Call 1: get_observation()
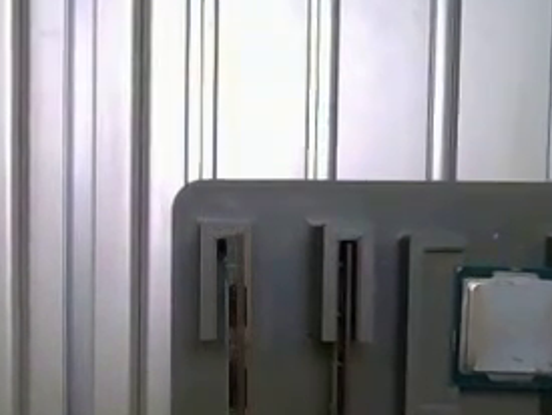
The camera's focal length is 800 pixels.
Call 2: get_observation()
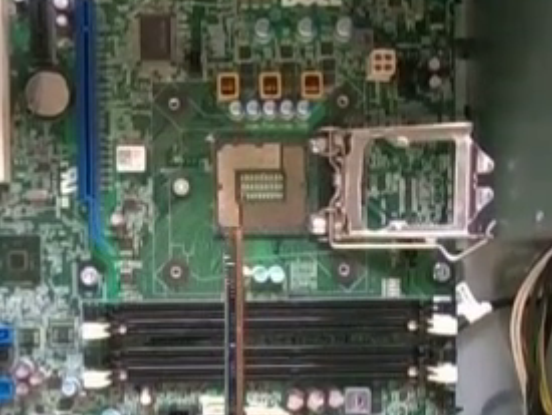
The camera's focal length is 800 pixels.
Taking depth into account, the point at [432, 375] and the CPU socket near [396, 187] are 8.5cm apart.
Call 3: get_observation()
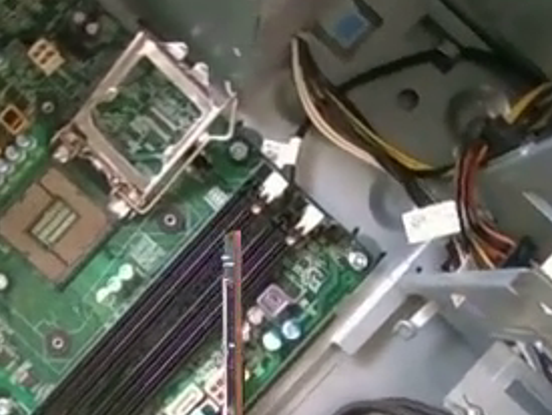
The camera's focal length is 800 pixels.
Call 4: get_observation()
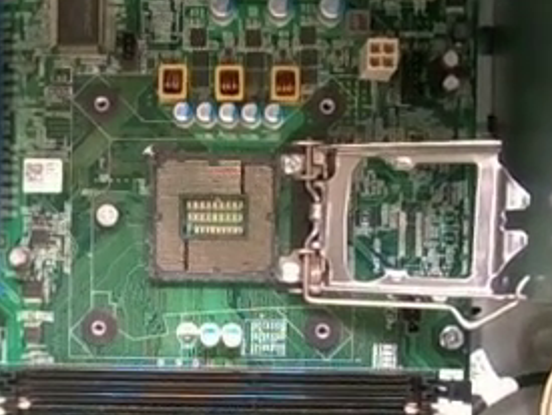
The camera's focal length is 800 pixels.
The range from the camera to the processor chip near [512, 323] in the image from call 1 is 24.9cm.
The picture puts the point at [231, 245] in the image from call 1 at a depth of 24.0cm.
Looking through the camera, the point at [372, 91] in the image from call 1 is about 26.9cm away.
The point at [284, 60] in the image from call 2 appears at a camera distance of 36.7cm.
